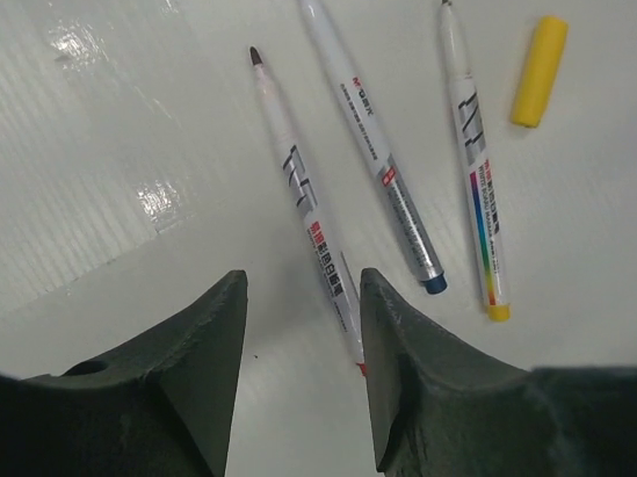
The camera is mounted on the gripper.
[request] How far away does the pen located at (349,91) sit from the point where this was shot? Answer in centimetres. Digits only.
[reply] 16.6
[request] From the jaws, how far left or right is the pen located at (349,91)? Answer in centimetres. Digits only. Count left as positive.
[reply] -1.6
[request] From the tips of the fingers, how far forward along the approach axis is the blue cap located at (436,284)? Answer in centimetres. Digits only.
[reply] 1.5
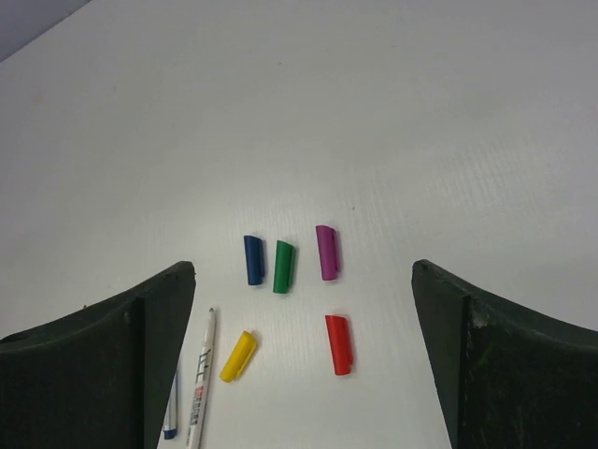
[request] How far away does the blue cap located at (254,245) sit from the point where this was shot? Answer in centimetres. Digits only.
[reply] 30.4
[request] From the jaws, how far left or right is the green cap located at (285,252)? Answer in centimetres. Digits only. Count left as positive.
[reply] +1.4
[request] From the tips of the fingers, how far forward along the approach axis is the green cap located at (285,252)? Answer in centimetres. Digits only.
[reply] 8.6
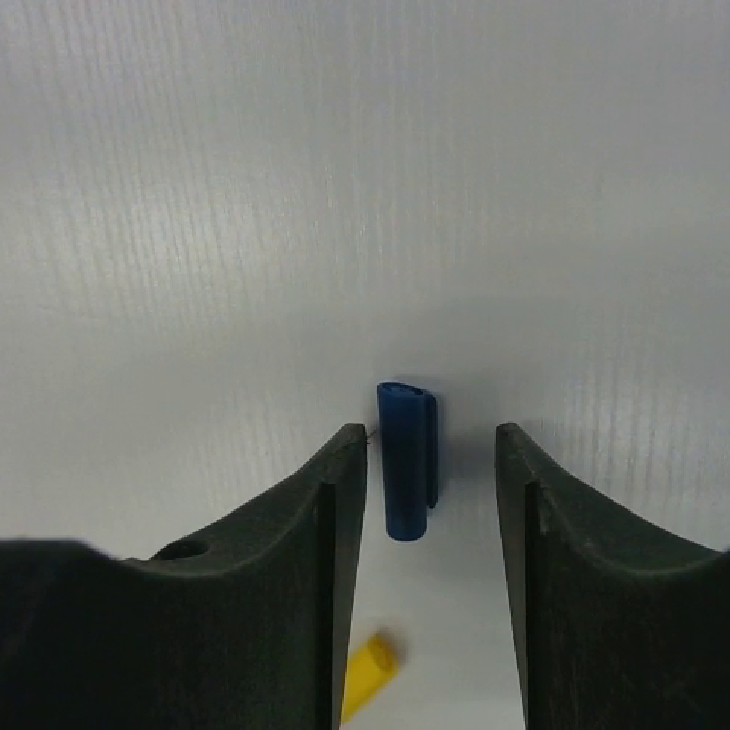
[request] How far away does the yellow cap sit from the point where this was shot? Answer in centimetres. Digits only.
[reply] 16.8
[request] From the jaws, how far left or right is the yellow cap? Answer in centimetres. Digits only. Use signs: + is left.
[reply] +1.7
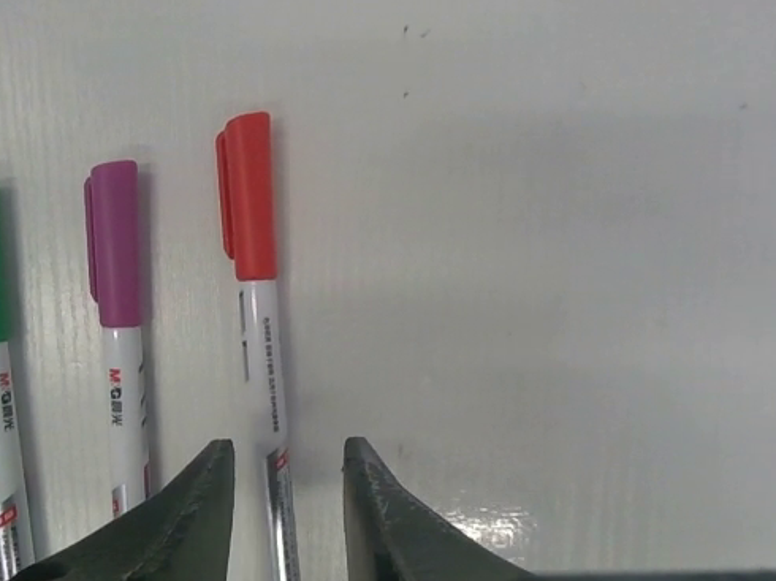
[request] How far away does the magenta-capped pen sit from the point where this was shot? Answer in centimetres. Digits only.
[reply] 15.3
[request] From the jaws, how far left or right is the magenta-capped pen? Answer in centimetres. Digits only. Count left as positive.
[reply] +4.5
